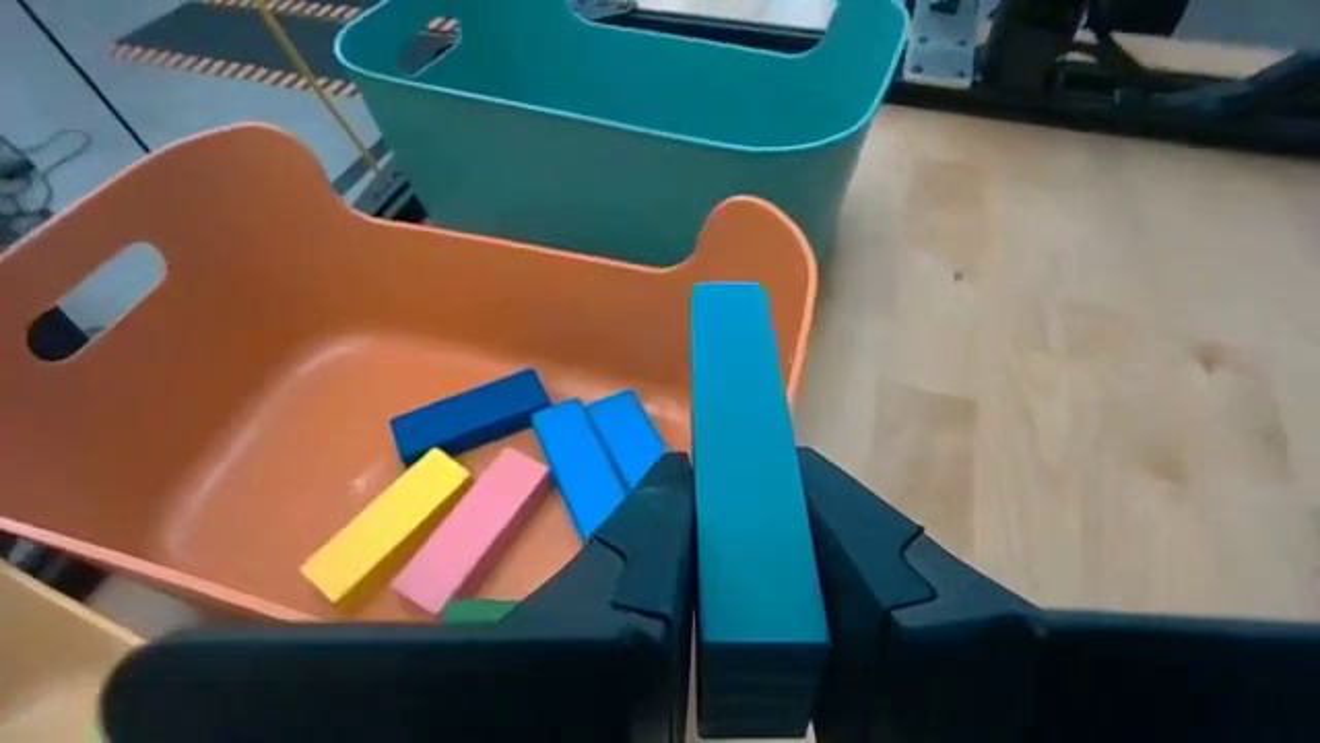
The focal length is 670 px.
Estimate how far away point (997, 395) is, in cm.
33.2
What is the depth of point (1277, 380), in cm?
33.3
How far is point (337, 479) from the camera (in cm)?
30.6
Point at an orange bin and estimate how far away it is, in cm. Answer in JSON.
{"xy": [246, 393], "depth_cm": 32.4}
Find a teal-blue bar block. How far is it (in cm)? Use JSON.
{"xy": [735, 413], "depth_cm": 9.6}
